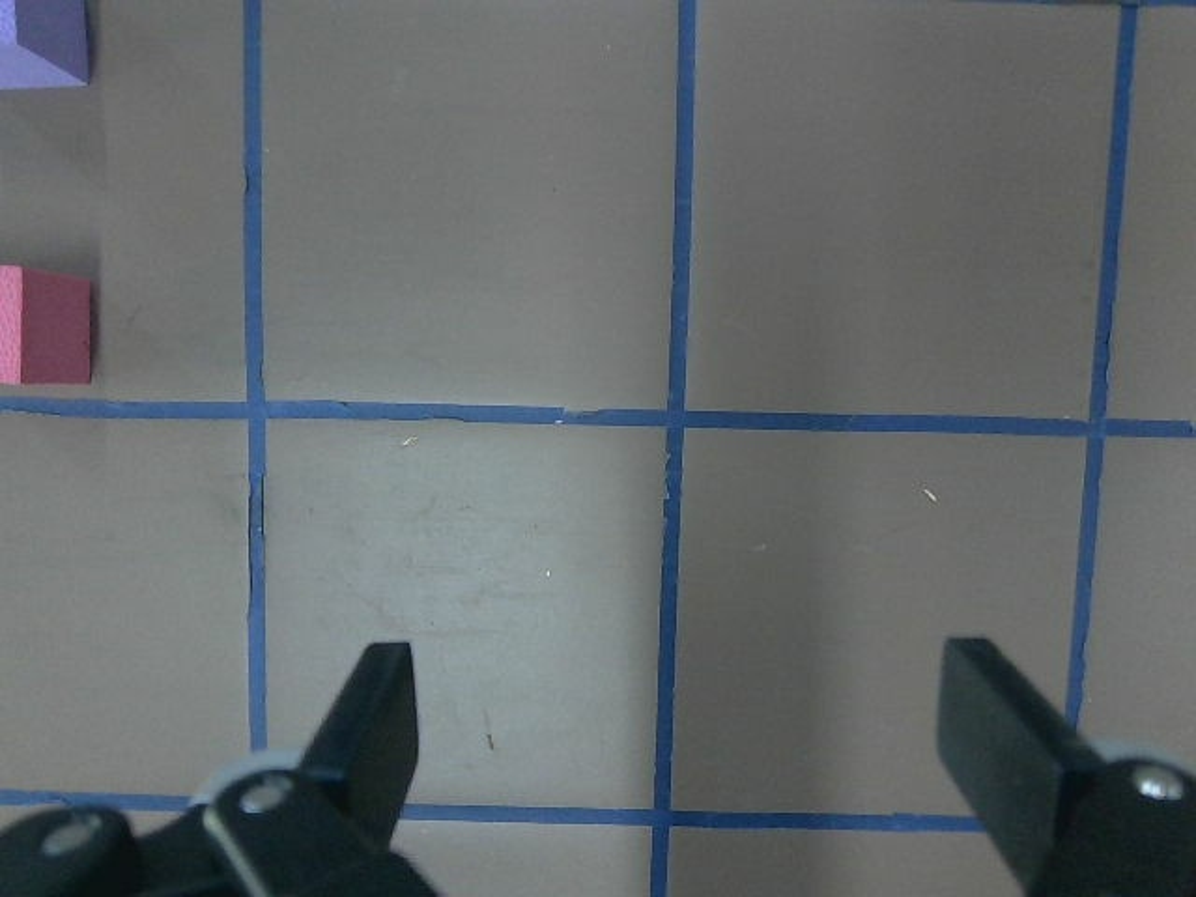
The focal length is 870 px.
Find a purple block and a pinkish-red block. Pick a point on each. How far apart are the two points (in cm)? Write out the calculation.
Purple block: pixel (42, 42), depth ~ 44.7 cm
Pinkish-red block: pixel (47, 327), depth ~ 46.3 cm
Offset across the image ~ 14.6 cm
Depth offset = 46.3 - 44.7 = 1.6 cm
Straight-line distance = sqrt(offset across the image**2 + depth offset**2) = sqrt(14.6**2 + 1.6**2) = 14.7 cm
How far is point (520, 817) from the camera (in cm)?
52.1
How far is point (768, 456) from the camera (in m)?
0.499
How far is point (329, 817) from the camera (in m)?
0.097
